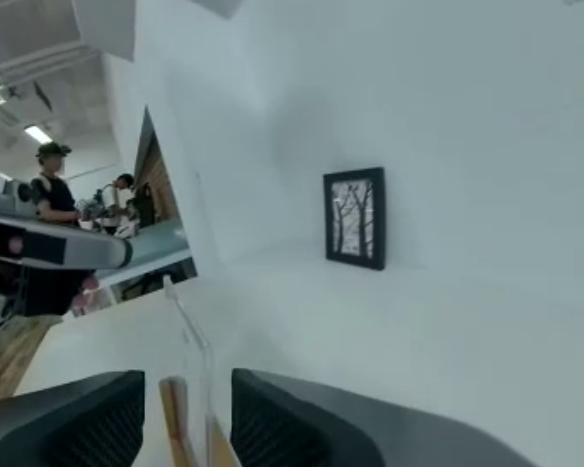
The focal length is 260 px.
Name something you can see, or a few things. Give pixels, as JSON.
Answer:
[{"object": "card", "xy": [189, 367]}]

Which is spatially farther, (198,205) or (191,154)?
(198,205)

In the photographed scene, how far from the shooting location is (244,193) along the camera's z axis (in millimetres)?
569

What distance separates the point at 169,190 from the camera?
73.93 inches

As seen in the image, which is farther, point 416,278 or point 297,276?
point 297,276

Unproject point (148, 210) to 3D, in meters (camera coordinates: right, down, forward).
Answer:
(-1.324, -0.235, 2.174)

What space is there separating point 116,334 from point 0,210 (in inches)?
11.25

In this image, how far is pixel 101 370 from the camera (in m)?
0.24

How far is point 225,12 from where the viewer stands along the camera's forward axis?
506mm

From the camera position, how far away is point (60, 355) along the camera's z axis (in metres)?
0.26

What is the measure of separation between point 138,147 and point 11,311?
6.513 feet

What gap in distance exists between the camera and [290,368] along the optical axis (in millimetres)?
253

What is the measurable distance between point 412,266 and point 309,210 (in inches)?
9.50

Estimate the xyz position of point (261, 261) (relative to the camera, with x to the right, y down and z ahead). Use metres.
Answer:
(-0.061, 0.058, 0.537)

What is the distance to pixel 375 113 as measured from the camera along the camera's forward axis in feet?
1.23

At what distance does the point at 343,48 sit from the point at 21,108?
12.578ft

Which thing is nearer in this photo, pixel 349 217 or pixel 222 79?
pixel 349 217

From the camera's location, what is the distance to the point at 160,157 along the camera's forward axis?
1.75 metres
